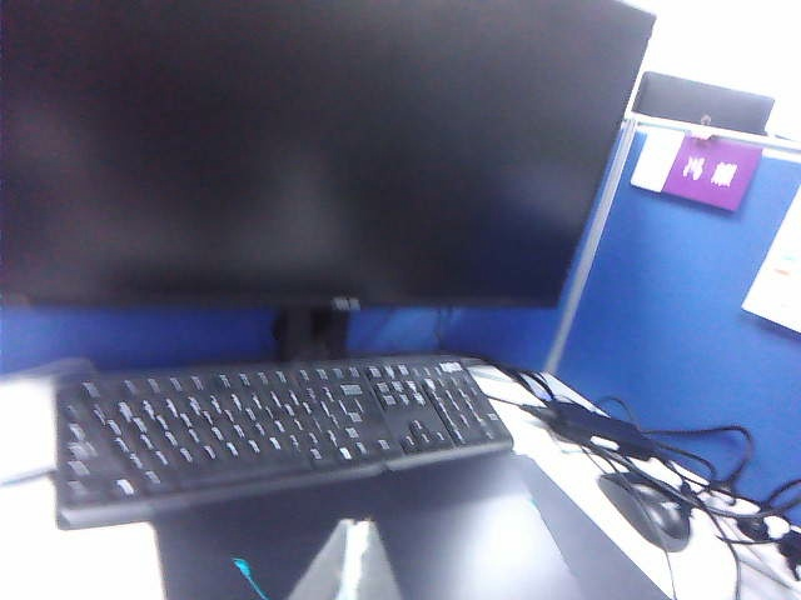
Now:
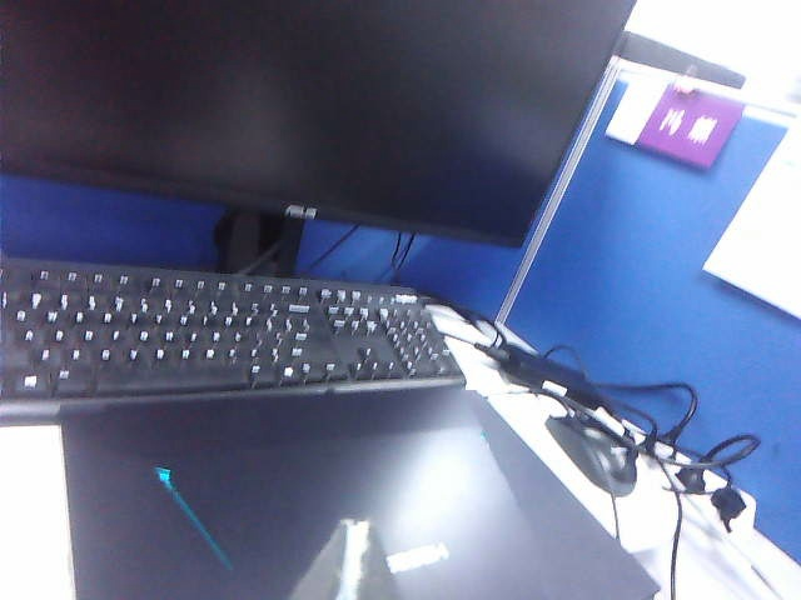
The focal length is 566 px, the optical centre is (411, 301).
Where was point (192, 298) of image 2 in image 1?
[255, 391]
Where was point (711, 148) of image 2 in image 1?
[735, 191]
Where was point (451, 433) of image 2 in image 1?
[501, 501]
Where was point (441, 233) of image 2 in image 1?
[476, 303]
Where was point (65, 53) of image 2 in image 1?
[138, 202]
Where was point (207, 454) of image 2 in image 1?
[277, 542]
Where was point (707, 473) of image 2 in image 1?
[770, 518]
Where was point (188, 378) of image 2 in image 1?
[257, 467]
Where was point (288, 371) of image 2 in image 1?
[345, 452]
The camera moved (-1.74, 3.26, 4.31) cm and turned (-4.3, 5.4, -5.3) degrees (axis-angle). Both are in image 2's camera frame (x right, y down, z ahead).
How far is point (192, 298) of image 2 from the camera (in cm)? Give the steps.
In image 1: (255, 391)
Lens distortion: small
Without the rotation = (255, 391) rotated by (4.3, -5.4, 5.3) degrees = (192, 332)
Disparity in y = 332 - 298 = 34 px
Pixels from centre = 332 - 301 = 31 px
Depth = (focal length · move down - pixels from centre · move ahead) / disparity = (566 · 3.26 - 31 · 4.31) / 34 = (1845.16 - 133.61) / 34 = 1711.55 / 34 = 50.3 cm
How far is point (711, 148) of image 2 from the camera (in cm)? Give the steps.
In image 1: (735, 191)
Lens distortion: small
Without the rotation = (735, 191) rotated by (4.3, -5.4, 5.3) degrees = (682, 180)
Disparity in y = 180 - 148 = 32 px
Pixels from centre = 180 - 301 = -121 px
Depth = (focal length · move down - pixels from centre · move ahead) / disparity = (566 · 3.26 - (-121) · 4.31) / 32 = (1845.16 - (-521.51)) / 32 = 2366.67 / 32 = 74.0 cm
